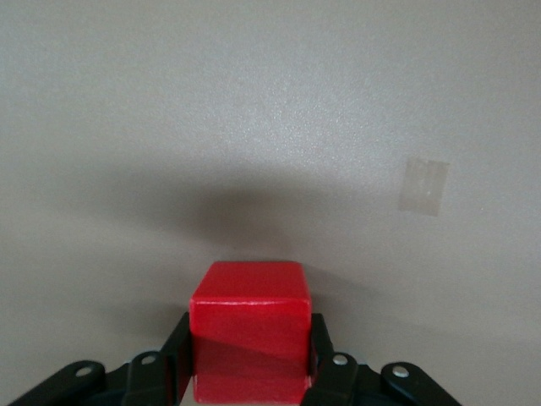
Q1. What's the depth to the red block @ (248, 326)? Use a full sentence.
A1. Looking through the camera, the red block @ (248, 326) is about 5 in away.

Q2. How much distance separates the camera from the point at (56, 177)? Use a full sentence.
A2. From the viewpoint of this photo, the point at (56, 177) is 7 in away.

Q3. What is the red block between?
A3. The two black gripper fingers.

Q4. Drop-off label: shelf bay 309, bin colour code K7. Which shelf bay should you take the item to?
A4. Shelf bay 309.

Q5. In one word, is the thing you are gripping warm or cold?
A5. I can't tell its temperature from a photo.

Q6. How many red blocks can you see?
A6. There is one red block.

